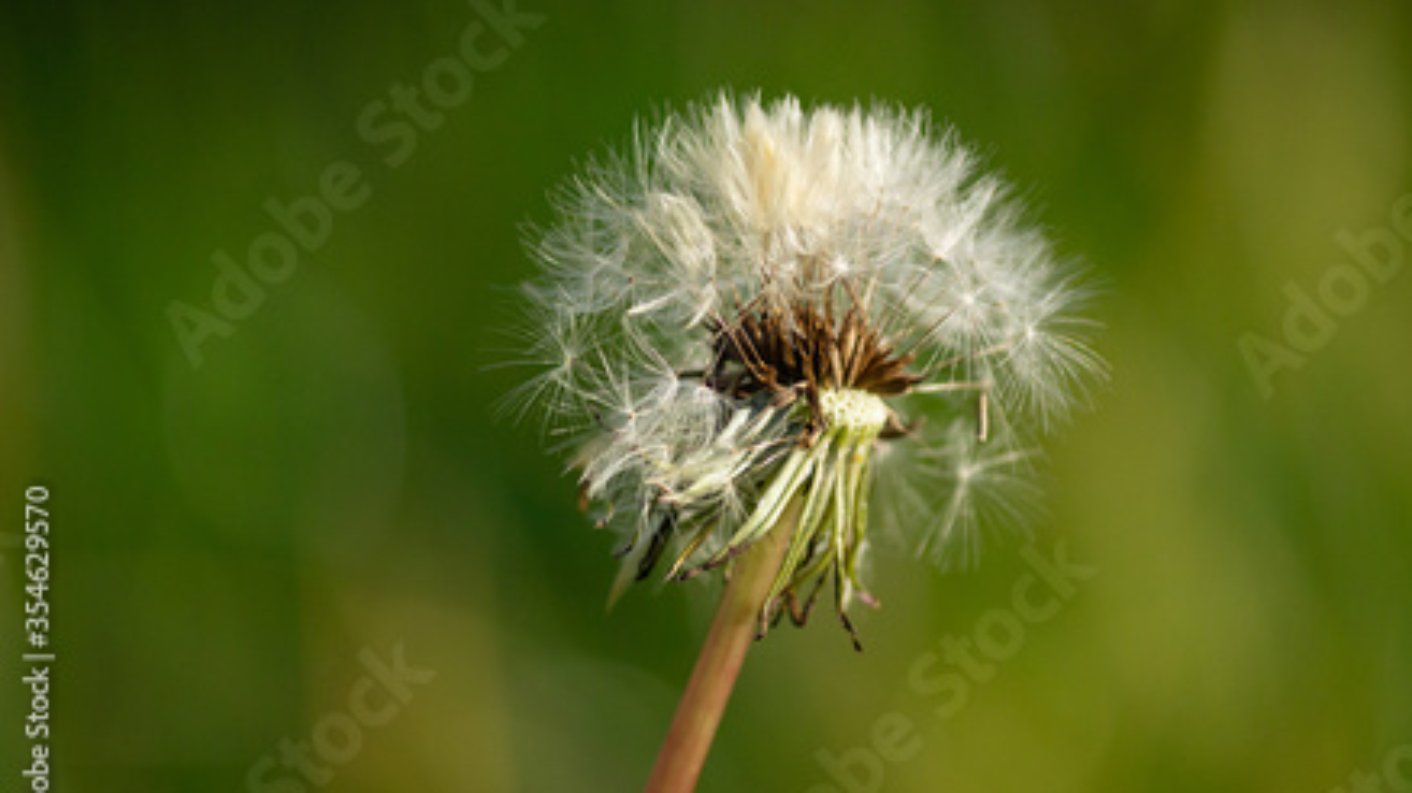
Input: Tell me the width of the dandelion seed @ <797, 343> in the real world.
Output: I'd put it at 4cm.
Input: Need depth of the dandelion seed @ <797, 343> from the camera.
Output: Close to 15cm.
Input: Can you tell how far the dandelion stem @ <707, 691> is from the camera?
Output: It's about 15cm away.
